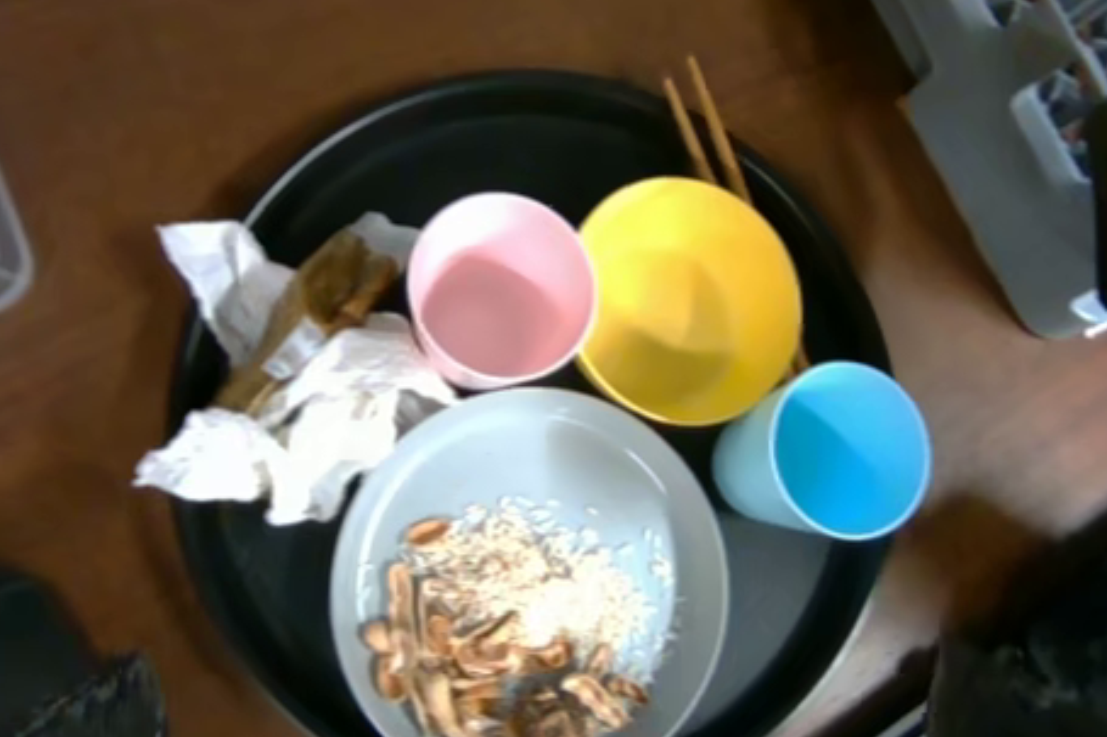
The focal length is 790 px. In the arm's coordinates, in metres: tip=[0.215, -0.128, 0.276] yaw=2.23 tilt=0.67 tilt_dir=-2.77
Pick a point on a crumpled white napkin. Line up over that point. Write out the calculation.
Crumpled white napkin: pixel (298, 424)
Going straight down, the gripper lands at: (416, 591)
Gap right in the picture ~ -0.053 m
Gap up in the picture ~ 0.069 m
Picture right, in the arm's axes = (cos(yaw), sin(yaw)) = (cos(2.23), sin(2.23)) = (-0.612, 0.790)
Picture up, in the arm's axes = (-sin(yaw), cos(yaw)) = (-0.790, -0.612)
Move = gap right * picture right + gap up * picture up = -0.053 * (-0.612, 0.790) + 0.069 * (-0.790, -0.612) = (-0.022, -0.084) m
New position = tip + move = (0.215, -0.128) + (-0.022, -0.084) = (0.193, -0.212) m
Distance to move = sqrt((-0.022)**2 + (-0.084)**2) = 0.087 m
Lined up before the move (within 0.02 m)? 0.087 >= 0.02, so no
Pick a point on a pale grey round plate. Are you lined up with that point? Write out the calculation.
Pale grey round plate: pixel (692, 611)
Going straight down, the gripper lands at: (416, 591)
Gap right in the picture ~ 0.135 m
Gap up in the picture ~ -0.010 m
Picture right, in the arm's axes = (cos(yaw), sin(yaw)) = (cos(2.23), sin(2.23)) = (-0.612, 0.790)
Picture up, in the arm's axes = (-sin(yaw), cos(yaw)) = (-0.790, -0.612)
Move = gap right * picture right + gap up * picture up = 0.135 * (-0.612, 0.790) + (-0.010) * (-0.790, -0.612) = (-0.075, 0.113) m
New position = tip + move = (0.215, -0.128) + (-0.075, 0.113) = (0.140, -0.015) m
Distance to move = sqrt((-0.075)**2 + 0.113**2) = 0.136 m
Lined up (within 0.02 m)? 0.136 >= 0.02, so no
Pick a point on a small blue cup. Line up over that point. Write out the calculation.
Small blue cup: pixel (821, 451)
Going straight down, the gripper lands at: (416, 591)
Gap right in the picture ~ 0.198 m
Gap up in the picture ~ 0.069 m
Picture right, in the arm's axes = (cos(yaw), sin(yaw)) = (cos(2.23), sin(2.23)) = (-0.612, 0.790)
Picture up, in the arm's axes = (-sin(yaw), cos(yaw)) = (-0.790, -0.612)
Move = gap right * picture right + gap up * picture up = 0.198 * (-0.612, 0.790) + 0.069 * (-0.790, -0.612) = (-0.176, 0.114) m
New position = tip + move = (0.215, -0.128) + (-0.176, 0.114) = (0.039, -0.014) m
Distance to move = sqrt((-0.176)**2 + 0.114**2) = 0.210 m
Lined up before the move (within 0.02 m)? 0.210 >= 0.02, so no
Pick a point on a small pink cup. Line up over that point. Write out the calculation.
Small pink cup: pixel (499, 290)
Going straight down, the gripper lands at: (416, 591)
Gap right in the picture ~ 0.032 m
Gap up in the picture ~ 0.139 m
Picture right, in the arm's axes = (cos(yaw), sin(yaw)) = (cos(2.23), sin(2.23)) = (-0.612, 0.790)
Picture up, in the arm's axes = (-sin(yaw), cos(yaw)) = (-0.790, -0.612)
Move = gap right * picture right + gap up * picture up = 0.032 * (-0.612, 0.790) + 0.139 * (-0.790, -0.612) = (-0.129, -0.060) m
New position = tip + move = (0.215, -0.128) + (-0.129, -0.060) = (0.086, -0.188) m
Distance to move = sqrt((-0.129)**2 + (-0.060)**2) = 0.142 m
Lined up before the move (within 0.02 m)? 0.142 >= 0.02, so no
